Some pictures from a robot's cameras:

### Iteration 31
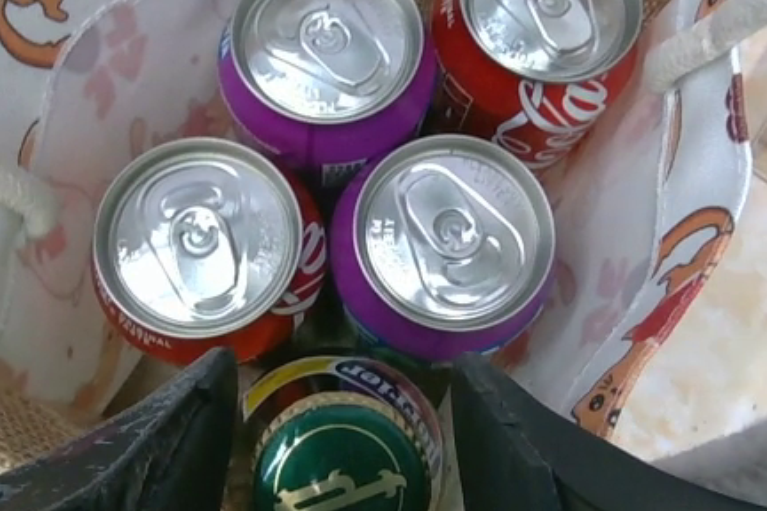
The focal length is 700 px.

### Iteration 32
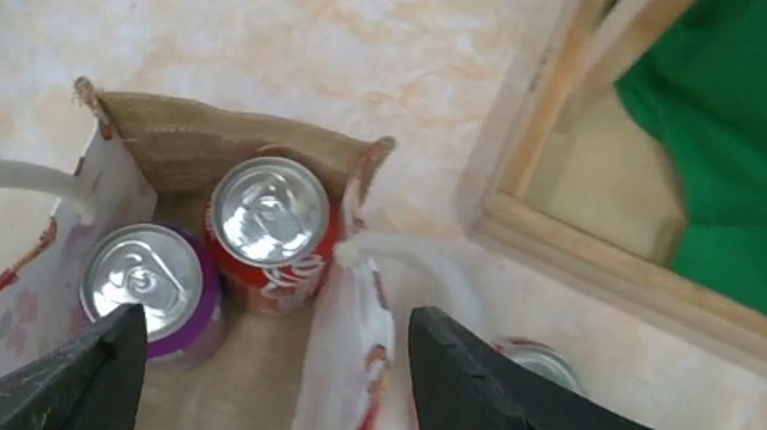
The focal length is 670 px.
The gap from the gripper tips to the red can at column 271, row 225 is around 16.1 cm.

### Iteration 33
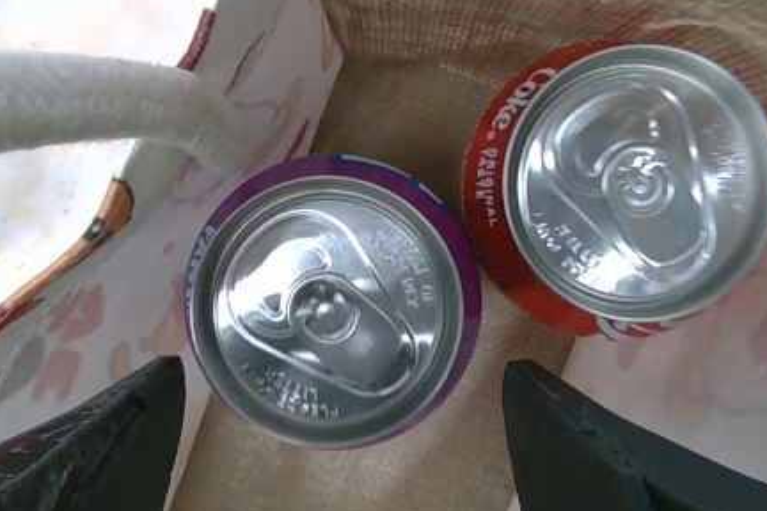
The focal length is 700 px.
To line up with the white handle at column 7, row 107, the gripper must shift left.
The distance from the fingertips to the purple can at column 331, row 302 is 2.0 cm.

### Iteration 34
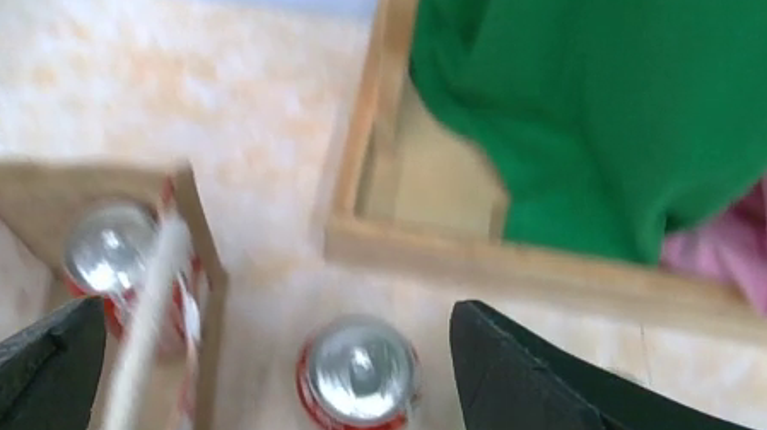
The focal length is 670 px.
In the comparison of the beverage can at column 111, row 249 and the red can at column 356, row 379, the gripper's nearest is the red can.
